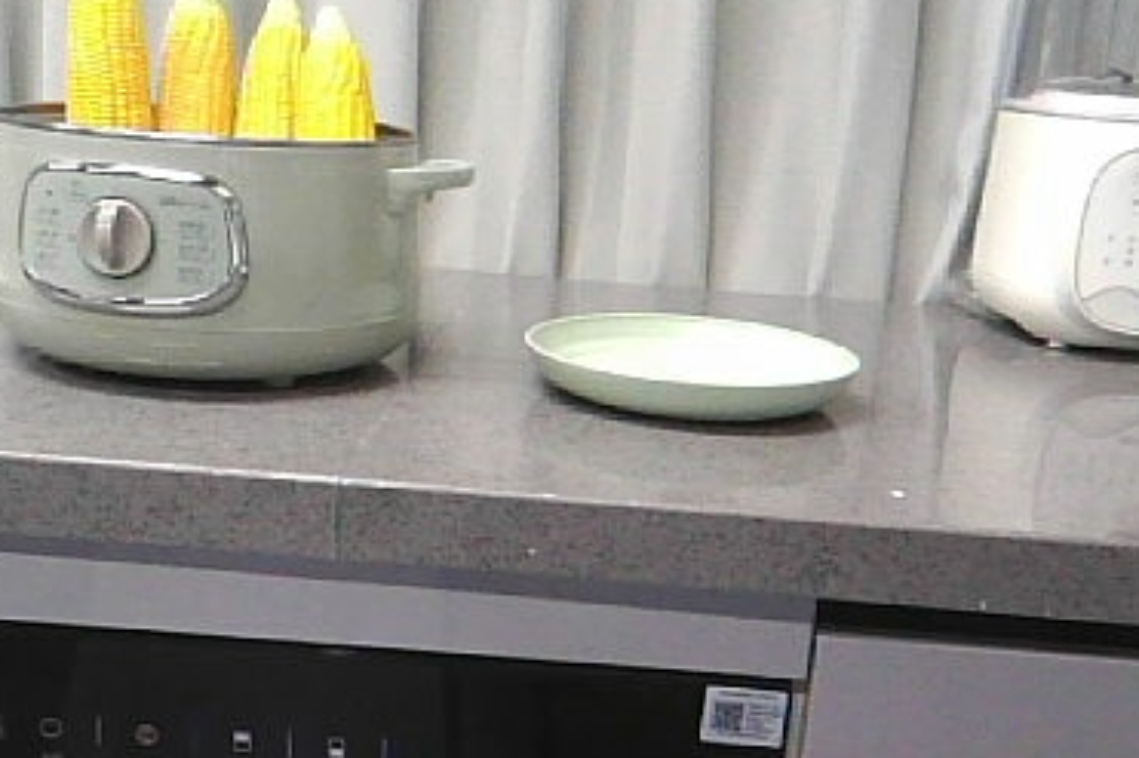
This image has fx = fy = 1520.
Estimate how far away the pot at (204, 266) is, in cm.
78.9
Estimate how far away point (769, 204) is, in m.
1.30
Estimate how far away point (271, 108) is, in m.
0.94
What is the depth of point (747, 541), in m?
0.71
